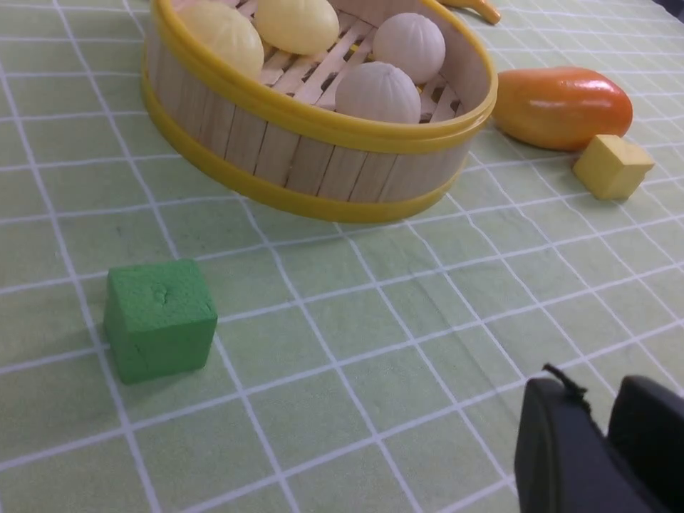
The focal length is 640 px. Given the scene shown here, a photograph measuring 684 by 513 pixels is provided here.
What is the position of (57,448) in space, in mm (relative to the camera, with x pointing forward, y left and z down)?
(232, 103, 69)

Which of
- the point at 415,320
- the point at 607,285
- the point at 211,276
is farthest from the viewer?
the point at 607,285

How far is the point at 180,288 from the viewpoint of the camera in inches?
10.16

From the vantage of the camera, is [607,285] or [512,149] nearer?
[607,285]

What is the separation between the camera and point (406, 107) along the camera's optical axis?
37.4 centimetres

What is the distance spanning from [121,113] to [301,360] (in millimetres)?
190

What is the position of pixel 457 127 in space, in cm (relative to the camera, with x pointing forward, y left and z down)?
(36.4, -6.5, -7.3)

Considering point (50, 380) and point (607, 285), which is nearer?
point (50, 380)

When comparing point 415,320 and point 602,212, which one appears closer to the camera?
point 415,320

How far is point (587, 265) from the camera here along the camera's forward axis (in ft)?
1.374

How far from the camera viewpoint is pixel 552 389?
0.108 m

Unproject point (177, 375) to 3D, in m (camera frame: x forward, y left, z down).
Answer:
(0.268, 0.069, 0.050)

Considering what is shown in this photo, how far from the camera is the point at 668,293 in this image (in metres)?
0.426

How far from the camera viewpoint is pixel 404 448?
0.277m

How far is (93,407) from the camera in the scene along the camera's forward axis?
0.811 ft

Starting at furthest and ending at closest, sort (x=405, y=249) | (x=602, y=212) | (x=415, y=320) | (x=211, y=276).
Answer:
(x=602, y=212) > (x=405, y=249) > (x=415, y=320) > (x=211, y=276)

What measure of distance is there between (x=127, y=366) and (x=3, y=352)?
0.158ft

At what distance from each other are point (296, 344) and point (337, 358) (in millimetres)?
20

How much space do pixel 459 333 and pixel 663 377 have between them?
12.5cm

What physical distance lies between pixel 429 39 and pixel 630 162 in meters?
0.171

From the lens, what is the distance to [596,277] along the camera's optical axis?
41.3 centimetres

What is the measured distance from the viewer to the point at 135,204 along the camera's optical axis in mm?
329

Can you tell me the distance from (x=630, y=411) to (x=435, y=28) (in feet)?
1.305
